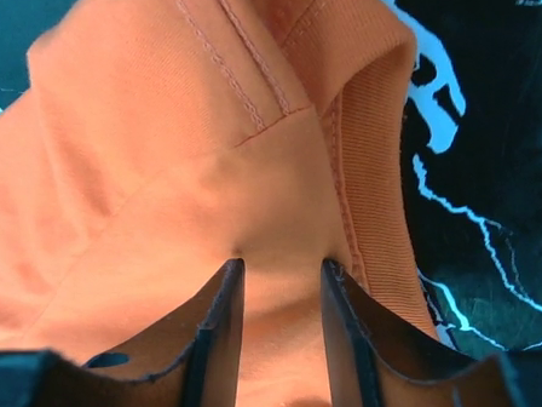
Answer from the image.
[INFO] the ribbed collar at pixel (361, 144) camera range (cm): 12.5
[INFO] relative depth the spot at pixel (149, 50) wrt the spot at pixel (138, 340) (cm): 3.4
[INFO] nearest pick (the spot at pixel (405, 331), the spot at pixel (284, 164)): spot at pixel (405, 331)
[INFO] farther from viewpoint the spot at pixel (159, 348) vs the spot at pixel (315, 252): spot at pixel (315, 252)
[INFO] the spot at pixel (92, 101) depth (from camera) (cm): 13.6
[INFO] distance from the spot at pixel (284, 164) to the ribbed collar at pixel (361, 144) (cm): 2.1
